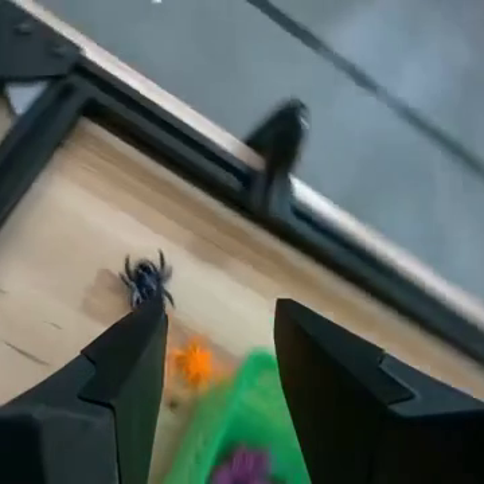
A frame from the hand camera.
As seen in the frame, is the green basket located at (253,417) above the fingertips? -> No
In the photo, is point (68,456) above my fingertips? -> No
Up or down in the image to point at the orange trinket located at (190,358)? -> down
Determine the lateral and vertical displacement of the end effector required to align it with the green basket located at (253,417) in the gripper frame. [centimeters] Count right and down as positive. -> [+2, +10]
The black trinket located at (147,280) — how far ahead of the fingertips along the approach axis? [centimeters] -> 10
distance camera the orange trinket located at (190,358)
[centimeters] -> 22
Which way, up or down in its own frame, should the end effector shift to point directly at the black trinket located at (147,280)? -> down
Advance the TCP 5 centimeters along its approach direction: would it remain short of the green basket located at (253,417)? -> Yes
